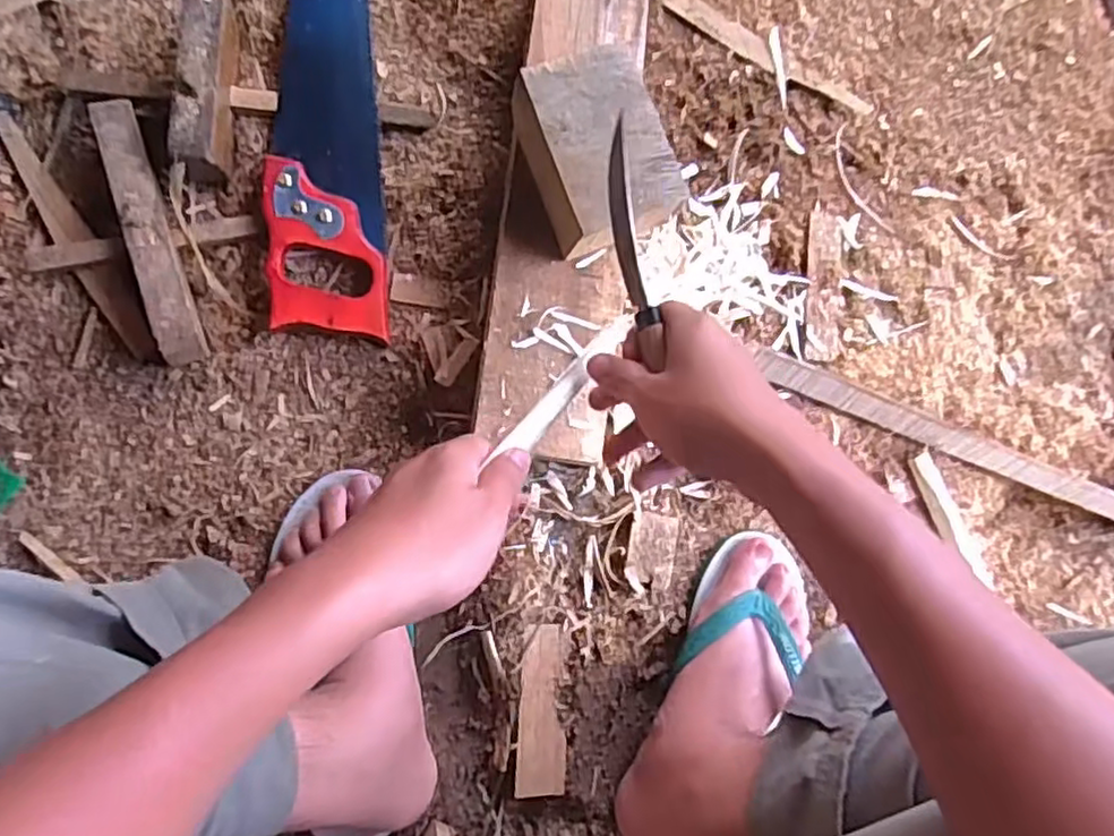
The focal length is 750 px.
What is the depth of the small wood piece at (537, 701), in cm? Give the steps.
Edges: (541, 625), (539, 797)
True size: about 13.3 cm
Apparent size = sqrt((541 - 539)^2 + (797 - 625)^2) = 172 px
Distance from the camera = focal length * true size / apparent size = 750 * 13.3 / 172 = 58.0 cm
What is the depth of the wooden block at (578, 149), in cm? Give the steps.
Edges: (536, 65), (606, 246)
True size: about 13.9 cm
Apparent size = sqrt((606 - 536)^2 + (246 - 65)^2) = 194 px
Distance from the camera = focal length * true size / apparent size = 750 * 13.9 / 194 = 53.7 cm
